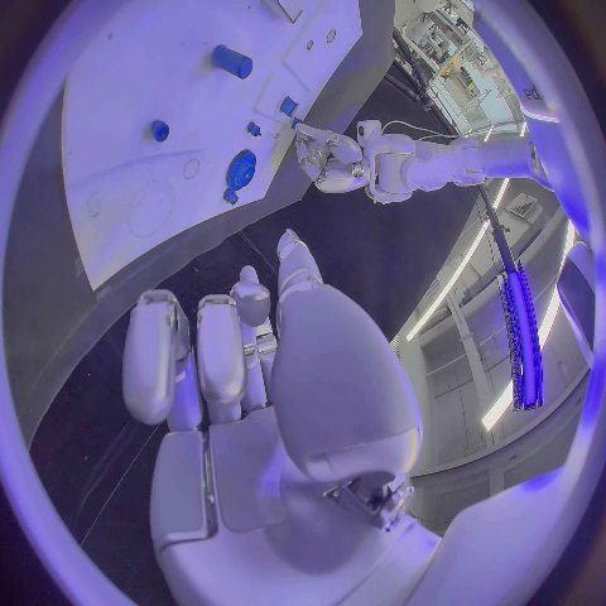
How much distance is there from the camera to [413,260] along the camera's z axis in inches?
39.41

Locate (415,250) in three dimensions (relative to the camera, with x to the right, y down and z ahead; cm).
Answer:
(81.7, -29.0, 98.1)

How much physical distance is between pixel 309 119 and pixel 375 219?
2.669ft

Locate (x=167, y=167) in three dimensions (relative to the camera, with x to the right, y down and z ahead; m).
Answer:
(-0.138, -0.115, 0.126)

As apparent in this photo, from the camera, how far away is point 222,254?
0.733 metres

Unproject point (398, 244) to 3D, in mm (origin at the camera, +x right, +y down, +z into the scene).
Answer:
(671, -313, 987)

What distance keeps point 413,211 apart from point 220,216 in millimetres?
1162

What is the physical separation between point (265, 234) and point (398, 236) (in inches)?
33.48

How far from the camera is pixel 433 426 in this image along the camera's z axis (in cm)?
181.8

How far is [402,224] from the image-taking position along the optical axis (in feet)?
3.104

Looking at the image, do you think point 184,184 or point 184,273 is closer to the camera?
point 184,184

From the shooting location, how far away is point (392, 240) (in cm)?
98.5

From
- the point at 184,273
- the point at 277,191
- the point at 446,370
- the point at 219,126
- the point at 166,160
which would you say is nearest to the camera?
the point at 166,160

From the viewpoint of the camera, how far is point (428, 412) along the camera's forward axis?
182.5cm

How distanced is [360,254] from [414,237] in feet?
1.341

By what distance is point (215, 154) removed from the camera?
0.577 ft

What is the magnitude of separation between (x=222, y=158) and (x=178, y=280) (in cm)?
52.3

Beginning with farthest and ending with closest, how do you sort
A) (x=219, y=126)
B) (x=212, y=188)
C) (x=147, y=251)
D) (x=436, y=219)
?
(x=436, y=219)
(x=212, y=188)
(x=147, y=251)
(x=219, y=126)

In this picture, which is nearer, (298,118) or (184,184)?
(184,184)

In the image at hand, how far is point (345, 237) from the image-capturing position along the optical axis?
1.018 metres

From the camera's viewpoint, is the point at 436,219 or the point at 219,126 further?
the point at 436,219

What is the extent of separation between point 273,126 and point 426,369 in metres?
2.947

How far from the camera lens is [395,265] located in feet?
3.368
